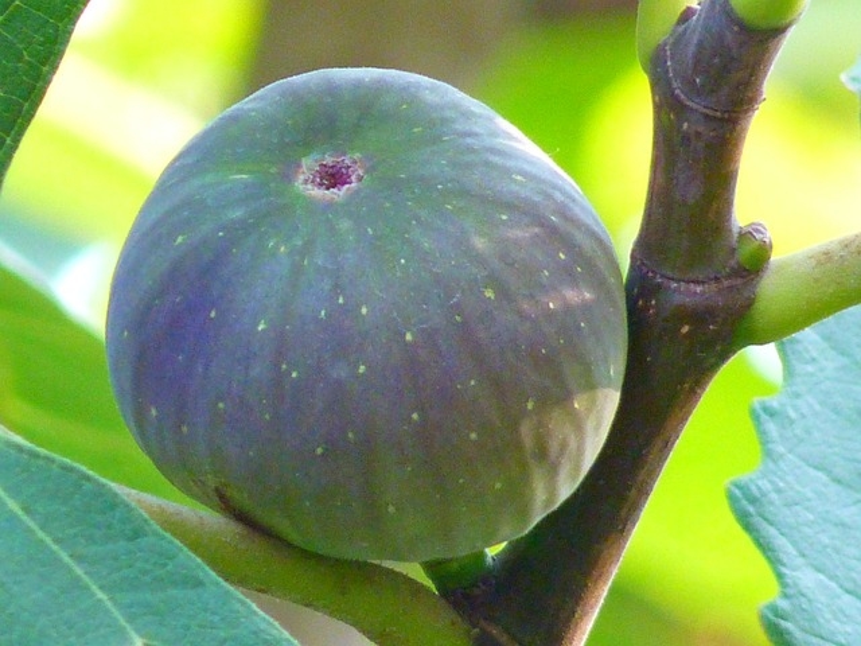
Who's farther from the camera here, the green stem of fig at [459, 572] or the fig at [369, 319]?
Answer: In terms of distance to the camera, between the green stem of fig at [459, 572] and the fig at [369, 319] the larger belongs to the green stem of fig.
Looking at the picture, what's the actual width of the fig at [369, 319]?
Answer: The width of the fig at [369, 319] is 1.8 in.
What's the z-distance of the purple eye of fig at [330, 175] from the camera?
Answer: Seen from the camera, the purple eye of fig at [330, 175] lies at a depth of 7.8 in.
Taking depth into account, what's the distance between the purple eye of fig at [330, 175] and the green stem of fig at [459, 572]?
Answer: The green stem of fig at [459, 572] lies at a distance from the purple eye of fig at [330, 175] of about 1.7 in.
